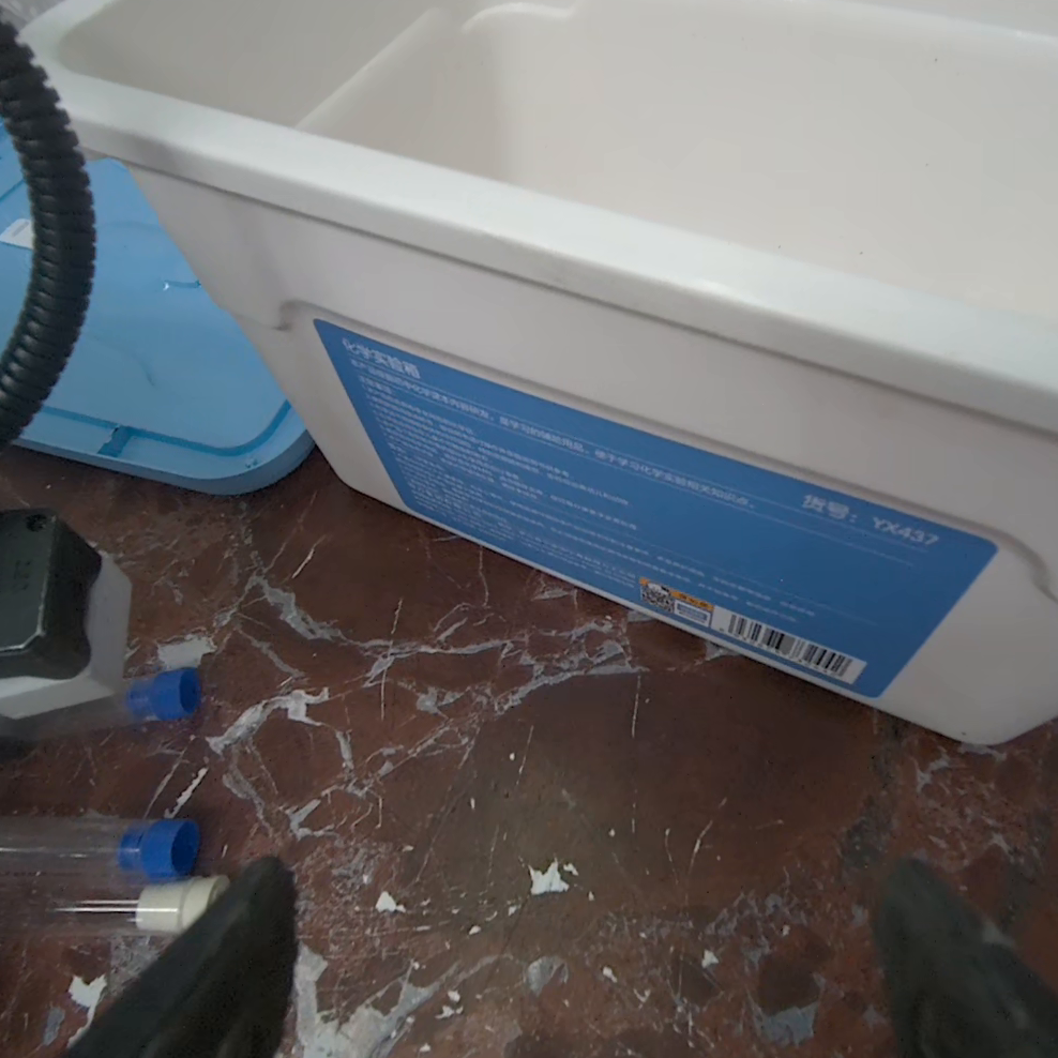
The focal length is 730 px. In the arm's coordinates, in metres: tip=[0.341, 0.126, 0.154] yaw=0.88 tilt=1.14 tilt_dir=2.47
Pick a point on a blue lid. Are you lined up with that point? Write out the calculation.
Blue lid: pixel (157, 849)
Spot straight below the gripper: (599, 999)
Error right in the picture ≈ -0.134 m
Error up in the picture ≈ 0.037 m
Picture right, in the arm's axes = (cos(yaw), sin(yaw)) = (cos(0.88), sin(0.88)) = (0.637, 0.771)
Picture up, in the arm's axes = (-sin(yaw), cos(yaw)) = (-0.771, 0.637)
Move = error right × picture right + error up × picture up = -0.134 × (0.637, 0.771) + 0.037 × (-0.771, 0.637) = (-0.114, -0.080) m
New position = tip + move = (0.341, 0.126) + (-0.114, -0.080) = (0.227, 0.046) m
Length of the move = √((-0.114)² + (-0.080)²) = 0.139 m
Lined up (within 0.02 m)? 0.139 ≥ 0.02, so no
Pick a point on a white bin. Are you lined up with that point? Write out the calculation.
White bin: pixel (950, 251)
Spot straight below the gripper: (599, 999)
Error right in the picture ≈ 0.164 m
Error up in the picture ≈ 0.250 m
Picture right, in the arm's axes = (cos(yaw), sin(yaw)) = (cos(0.88), sin(0.88)) = (0.637, 0.771)
Picture up, in the arm's axes = (-sin(yaw), cos(yaw)) = (-0.771, 0.637)
Move = error right × picture right + error up × picture up = 0.164 × (0.637, 0.771) + 0.250 × (-0.771, 0.637) = (-0.088, 0.286) m
New position = tip + move = (0.341, 0.126) + (-0.088, 0.286) = (0.253, 0.412) m
Length of the move = √((-0.088)² + 0.286²) = 0.299 m
Lined up (within 0.02 m)? 0.299 ≥ 0.02, so no
